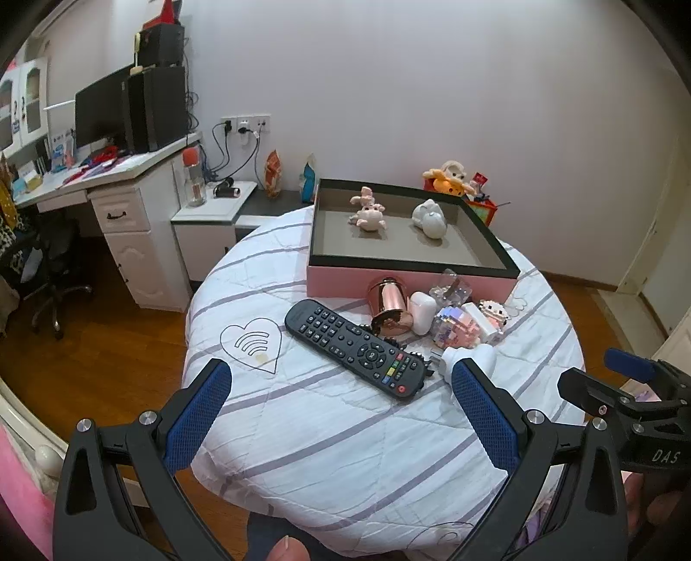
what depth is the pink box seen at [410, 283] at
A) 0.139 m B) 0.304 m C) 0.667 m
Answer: B)
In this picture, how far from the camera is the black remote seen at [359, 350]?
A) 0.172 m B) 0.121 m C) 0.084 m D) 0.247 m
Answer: D)
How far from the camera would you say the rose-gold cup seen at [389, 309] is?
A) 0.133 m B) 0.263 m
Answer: B)
